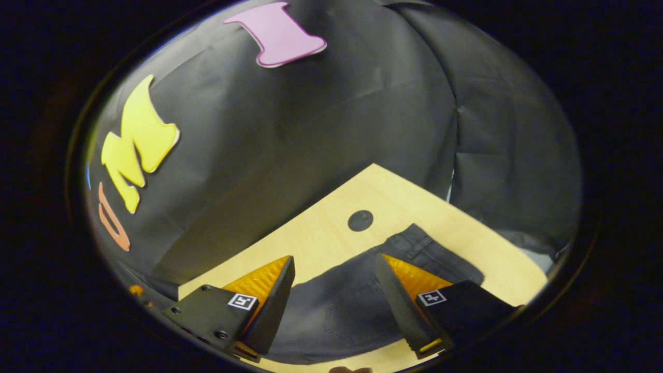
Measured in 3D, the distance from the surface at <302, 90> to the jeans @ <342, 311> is 18.1 inches.
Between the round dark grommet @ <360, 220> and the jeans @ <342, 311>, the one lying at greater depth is the round dark grommet.
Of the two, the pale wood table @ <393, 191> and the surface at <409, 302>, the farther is the pale wood table @ <393, 191>.
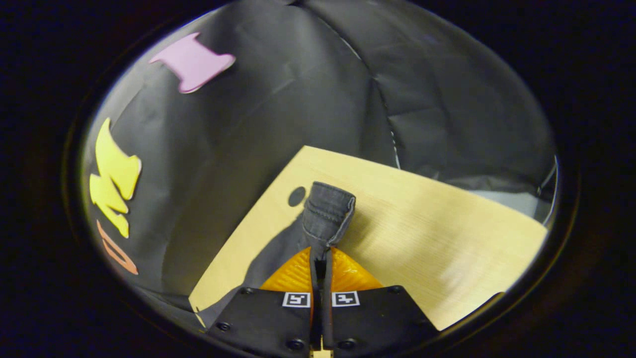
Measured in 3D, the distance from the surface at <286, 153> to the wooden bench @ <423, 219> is 17.0 inches.
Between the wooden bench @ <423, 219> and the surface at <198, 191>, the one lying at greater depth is the surface at <198, 191>.
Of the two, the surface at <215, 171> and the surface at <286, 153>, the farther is the surface at <286, 153>.
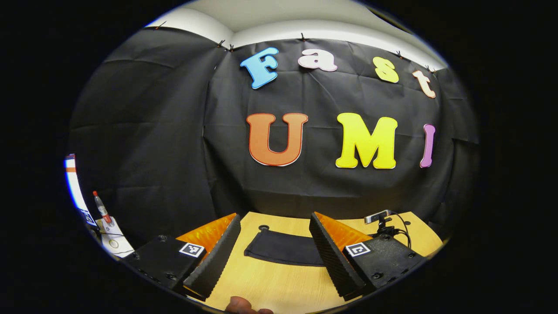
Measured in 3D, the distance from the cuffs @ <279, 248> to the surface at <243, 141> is 25.1 inches.
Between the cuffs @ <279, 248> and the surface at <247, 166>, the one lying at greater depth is the surface at <247, 166>.
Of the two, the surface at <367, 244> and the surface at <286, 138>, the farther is the surface at <286, 138>.
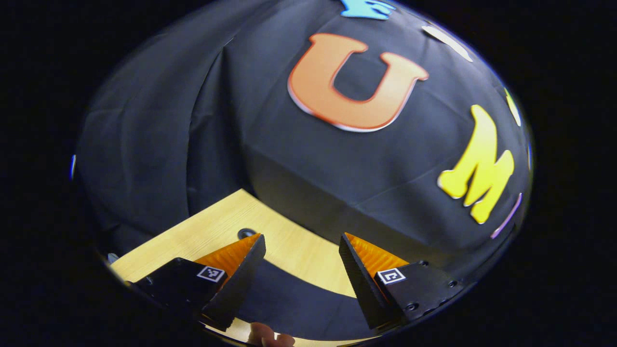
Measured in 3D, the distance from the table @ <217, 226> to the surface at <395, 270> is 17.1 inches.
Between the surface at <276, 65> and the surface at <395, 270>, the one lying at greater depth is the surface at <276, 65>.
